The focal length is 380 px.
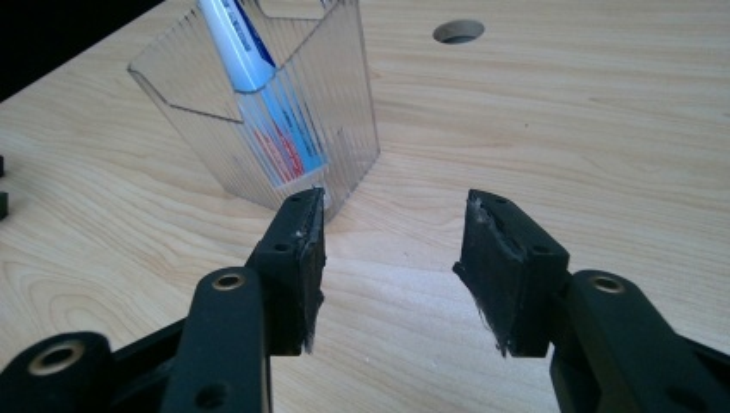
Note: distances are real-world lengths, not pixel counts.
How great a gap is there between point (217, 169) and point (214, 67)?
2.73 inches

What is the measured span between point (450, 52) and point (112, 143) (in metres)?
0.341

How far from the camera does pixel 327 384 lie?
0.180m

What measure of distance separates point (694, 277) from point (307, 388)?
0.191 metres

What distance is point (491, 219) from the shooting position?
8.9 centimetres

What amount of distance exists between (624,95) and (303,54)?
0.759 ft

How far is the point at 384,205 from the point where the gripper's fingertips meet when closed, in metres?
0.131

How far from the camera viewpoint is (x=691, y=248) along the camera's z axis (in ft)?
0.606

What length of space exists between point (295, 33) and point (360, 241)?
140 mm

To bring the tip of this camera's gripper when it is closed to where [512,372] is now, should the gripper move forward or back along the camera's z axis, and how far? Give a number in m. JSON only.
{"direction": "forward", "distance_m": 0.054}

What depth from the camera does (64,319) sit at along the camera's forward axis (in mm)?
239

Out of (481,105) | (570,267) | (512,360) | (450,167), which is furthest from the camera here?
(481,105)

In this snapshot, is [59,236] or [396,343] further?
[59,236]

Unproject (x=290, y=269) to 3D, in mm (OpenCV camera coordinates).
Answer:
(-15, 12, 74)

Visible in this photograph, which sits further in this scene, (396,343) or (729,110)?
(729,110)

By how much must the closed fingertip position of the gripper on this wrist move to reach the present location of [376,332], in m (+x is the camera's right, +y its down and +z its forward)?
(-0.003, 0.058, 0.078)

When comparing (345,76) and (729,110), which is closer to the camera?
(345,76)

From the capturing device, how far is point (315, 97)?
0.191 metres

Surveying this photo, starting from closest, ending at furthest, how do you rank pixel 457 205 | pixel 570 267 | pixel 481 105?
pixel 570 267
pixel 457 205
pixel 481 105

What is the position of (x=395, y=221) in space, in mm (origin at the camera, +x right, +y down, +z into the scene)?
(19, 9, 234)

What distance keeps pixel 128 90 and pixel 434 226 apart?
0.419m

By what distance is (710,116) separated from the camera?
23.6cm

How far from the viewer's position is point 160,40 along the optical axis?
219 mm

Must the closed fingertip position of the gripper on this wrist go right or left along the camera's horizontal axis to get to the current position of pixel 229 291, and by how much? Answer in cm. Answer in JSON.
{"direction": "left", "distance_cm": 3.3}

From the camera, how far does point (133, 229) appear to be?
0.280 meters

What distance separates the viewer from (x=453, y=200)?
0.769 feet

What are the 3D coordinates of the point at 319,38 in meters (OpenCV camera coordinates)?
(-0.021, -0.080, 0.178)
